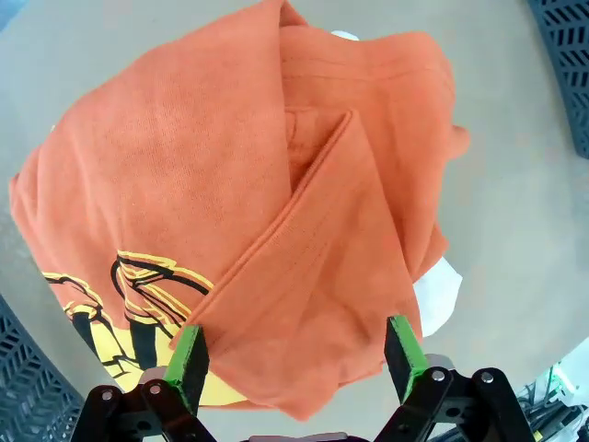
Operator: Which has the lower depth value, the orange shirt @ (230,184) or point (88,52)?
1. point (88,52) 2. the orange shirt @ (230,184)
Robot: 2
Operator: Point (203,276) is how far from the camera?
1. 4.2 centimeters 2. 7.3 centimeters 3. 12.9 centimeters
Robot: 3
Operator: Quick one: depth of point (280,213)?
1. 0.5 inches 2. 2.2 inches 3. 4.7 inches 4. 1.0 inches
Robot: 3
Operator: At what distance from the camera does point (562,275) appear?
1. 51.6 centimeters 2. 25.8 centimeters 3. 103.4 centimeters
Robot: 2
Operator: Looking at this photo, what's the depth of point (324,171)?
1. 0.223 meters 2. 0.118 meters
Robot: 2
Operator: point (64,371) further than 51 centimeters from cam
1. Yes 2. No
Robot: 2
